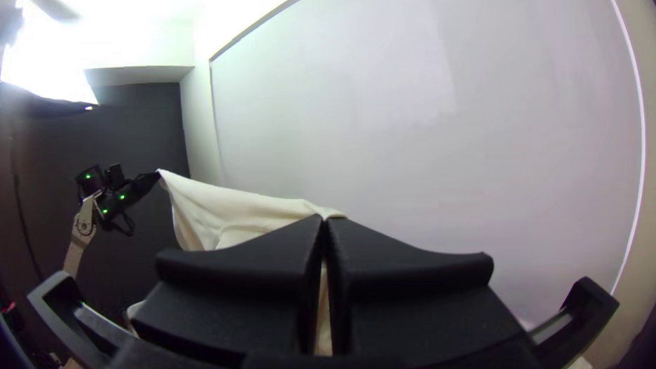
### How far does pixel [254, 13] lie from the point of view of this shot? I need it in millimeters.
886 millimeters

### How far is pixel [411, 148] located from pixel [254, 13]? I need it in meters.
0.943 meters

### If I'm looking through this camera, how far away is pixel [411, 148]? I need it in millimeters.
663 millimeters

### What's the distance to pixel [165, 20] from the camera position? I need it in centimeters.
113.3 centimeters

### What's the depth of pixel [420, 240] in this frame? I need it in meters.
0.711 meters

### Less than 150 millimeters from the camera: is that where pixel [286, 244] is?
Yes

